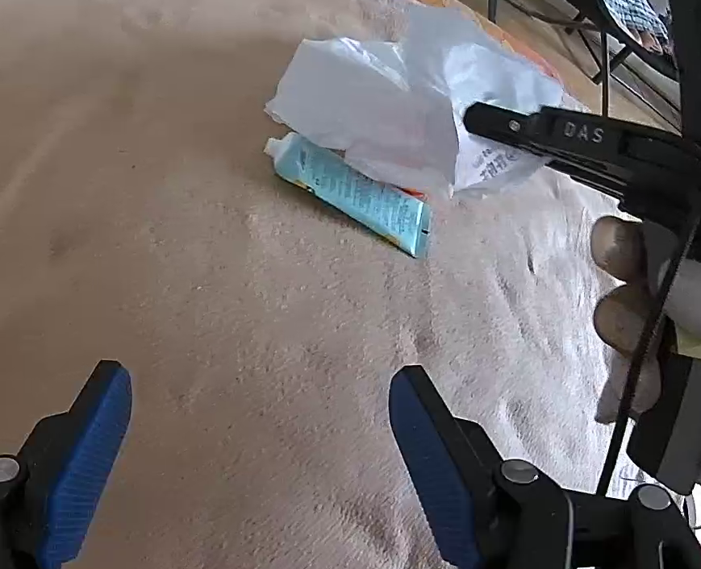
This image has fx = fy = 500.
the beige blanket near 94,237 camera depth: 20 cm
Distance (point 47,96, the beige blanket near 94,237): 9 cm
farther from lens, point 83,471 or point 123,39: Point 123,39
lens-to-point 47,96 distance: 21 cm
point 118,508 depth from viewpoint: 16 cm
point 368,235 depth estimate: 28 cm
